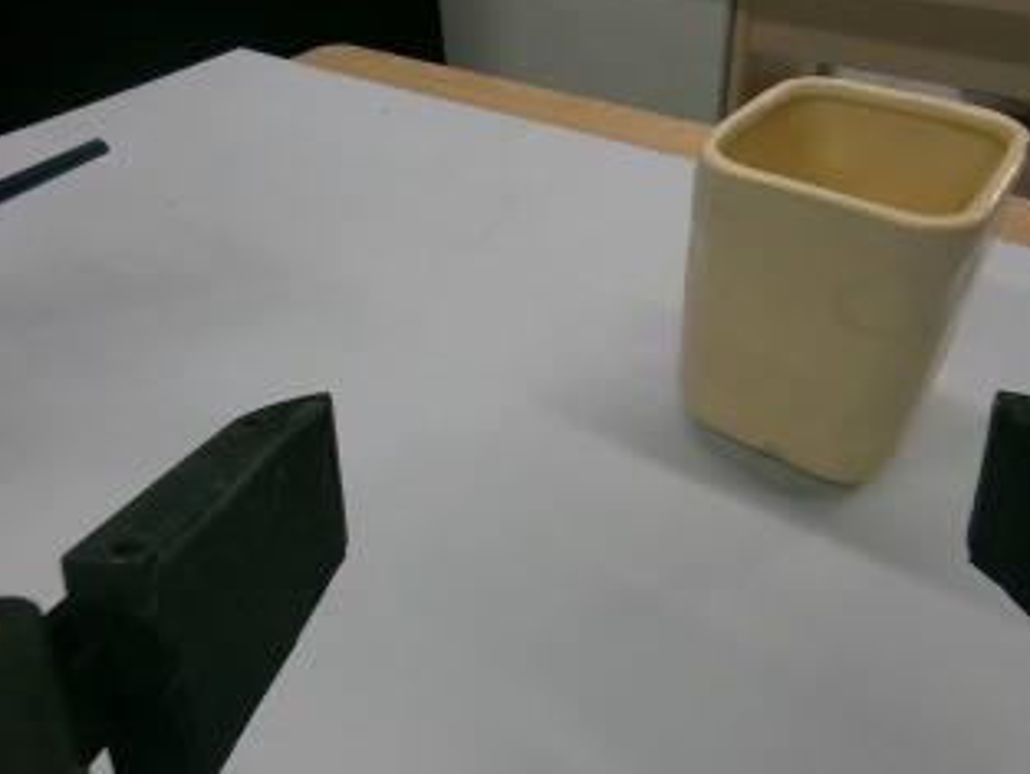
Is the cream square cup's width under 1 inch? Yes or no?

No

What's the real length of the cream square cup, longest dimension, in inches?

5

